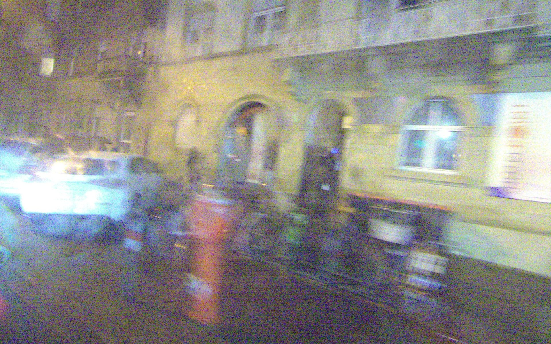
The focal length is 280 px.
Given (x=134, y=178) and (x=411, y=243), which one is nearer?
(x=411, y=243)

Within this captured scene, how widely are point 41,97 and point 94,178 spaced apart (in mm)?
19841

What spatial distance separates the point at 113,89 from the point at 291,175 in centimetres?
1130

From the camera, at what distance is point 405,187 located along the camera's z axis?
7221 millimetres

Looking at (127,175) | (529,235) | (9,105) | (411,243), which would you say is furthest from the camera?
(9,105)

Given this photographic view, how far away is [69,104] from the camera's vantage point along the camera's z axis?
18.1m

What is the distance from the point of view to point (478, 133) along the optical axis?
6.45m

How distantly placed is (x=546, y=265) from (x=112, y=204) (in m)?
8.45

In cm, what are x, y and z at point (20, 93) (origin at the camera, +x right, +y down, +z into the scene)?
(-2067, -668, 2282)

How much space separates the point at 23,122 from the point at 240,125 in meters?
21.6

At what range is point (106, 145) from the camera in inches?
589

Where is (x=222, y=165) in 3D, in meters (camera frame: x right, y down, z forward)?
(-2.11, -0.52, 11.09)

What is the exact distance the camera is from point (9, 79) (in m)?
23.1

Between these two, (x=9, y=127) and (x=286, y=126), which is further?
(x=9, y=127)

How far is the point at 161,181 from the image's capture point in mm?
7135

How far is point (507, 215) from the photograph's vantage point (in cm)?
612

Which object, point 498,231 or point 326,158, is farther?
point 326,158

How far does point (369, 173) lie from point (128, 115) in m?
12.8

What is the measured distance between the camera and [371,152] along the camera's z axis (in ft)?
25.3

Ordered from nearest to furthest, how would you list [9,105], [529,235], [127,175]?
1. [127,175]
2. [529,235]
3. [9,105]

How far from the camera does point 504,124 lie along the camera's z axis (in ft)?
20.4

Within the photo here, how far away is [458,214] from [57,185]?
26.7ft

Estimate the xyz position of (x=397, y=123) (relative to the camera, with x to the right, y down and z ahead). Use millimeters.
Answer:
(3130, -1398, 7360)
